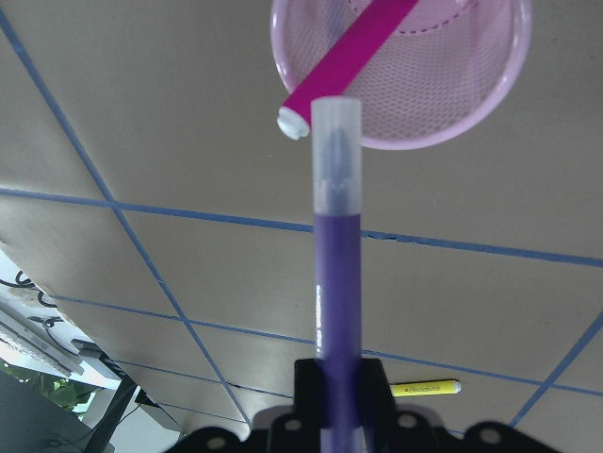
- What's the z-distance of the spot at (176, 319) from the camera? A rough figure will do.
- 64 cm.
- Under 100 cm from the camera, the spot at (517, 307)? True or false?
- True.
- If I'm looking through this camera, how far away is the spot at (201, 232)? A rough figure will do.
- 45 cm.
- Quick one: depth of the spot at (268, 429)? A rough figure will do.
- 12 cm.
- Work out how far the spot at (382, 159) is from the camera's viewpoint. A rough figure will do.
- 32 cm.
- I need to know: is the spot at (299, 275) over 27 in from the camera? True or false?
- False.
